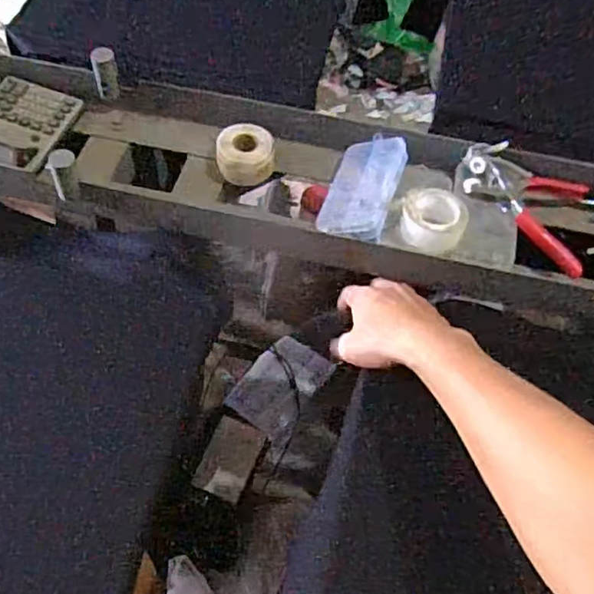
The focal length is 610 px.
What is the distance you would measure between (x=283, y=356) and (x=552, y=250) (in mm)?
728

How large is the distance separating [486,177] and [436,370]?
0.898ft

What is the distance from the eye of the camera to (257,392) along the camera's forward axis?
120.4 centimetres

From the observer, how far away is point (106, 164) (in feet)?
2.270

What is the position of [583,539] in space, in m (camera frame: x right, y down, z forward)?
(0.152, 0.129, 0.330)

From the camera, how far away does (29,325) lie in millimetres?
673

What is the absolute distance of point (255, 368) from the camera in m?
1.266

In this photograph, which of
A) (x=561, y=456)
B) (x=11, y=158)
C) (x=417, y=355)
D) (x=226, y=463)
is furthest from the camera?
(x=226, y=463)

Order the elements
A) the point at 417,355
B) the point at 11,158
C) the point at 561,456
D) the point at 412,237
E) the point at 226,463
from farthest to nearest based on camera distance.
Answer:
the point at 226,463 → the point at 11,158 → the point at 412,237 → the point at 417,355 → the point at 561,456

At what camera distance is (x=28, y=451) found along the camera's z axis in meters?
0.686

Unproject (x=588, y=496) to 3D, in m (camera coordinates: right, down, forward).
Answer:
(0.157, 0.108, 0.338)

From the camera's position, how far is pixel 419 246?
591 mm

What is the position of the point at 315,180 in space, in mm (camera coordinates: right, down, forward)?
(20, -128, 683)

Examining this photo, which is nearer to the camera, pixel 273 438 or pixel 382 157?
pixel 382 157

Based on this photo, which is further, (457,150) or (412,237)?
(457,150)

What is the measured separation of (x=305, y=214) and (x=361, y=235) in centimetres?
9.7

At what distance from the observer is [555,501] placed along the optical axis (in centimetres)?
35.1

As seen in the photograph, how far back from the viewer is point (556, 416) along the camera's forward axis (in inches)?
15.18

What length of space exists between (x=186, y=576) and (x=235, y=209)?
580 millimetres

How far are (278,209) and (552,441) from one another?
402mm

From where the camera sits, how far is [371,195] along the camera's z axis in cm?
62.4

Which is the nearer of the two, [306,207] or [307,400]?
[306,207]

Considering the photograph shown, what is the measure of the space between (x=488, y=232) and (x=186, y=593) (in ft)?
2.224
